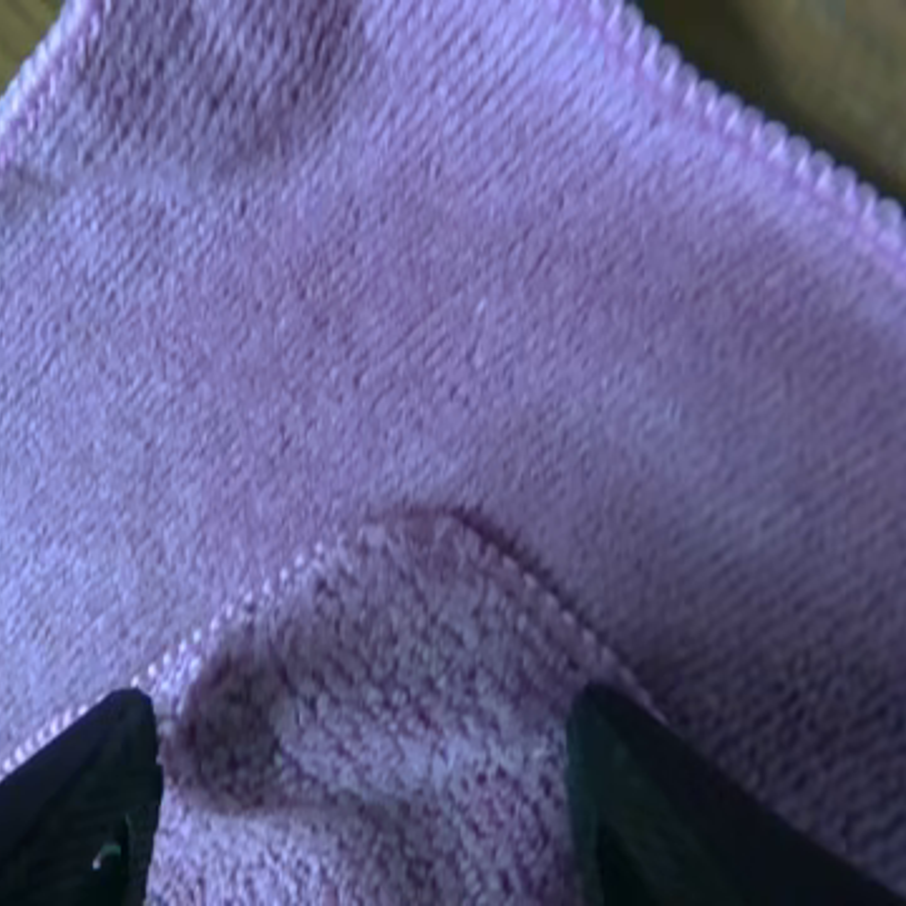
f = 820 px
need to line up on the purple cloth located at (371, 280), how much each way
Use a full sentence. For the TCP to aim directly at the purple cloth located at (371, 280), the required in-plane correction is 0.002 m right and 0.046 m up.
